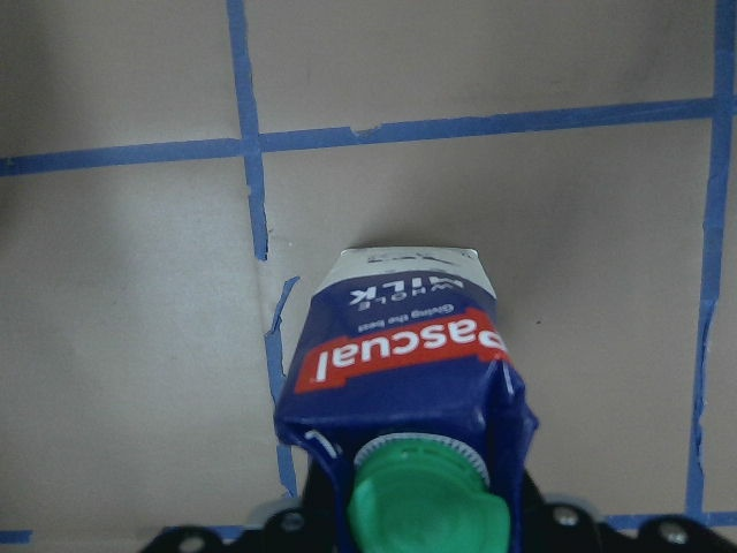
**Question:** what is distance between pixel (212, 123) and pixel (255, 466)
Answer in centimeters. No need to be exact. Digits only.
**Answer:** 20

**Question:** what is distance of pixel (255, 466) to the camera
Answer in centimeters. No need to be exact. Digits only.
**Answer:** 33

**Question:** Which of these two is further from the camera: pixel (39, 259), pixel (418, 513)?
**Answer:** pixel (39, 259)

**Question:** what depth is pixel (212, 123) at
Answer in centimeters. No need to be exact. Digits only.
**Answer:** 29

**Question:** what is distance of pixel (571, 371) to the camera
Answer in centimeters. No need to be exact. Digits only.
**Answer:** 30

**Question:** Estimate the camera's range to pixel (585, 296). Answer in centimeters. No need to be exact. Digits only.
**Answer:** 29

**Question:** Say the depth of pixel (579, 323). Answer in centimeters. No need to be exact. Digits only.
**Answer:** 30

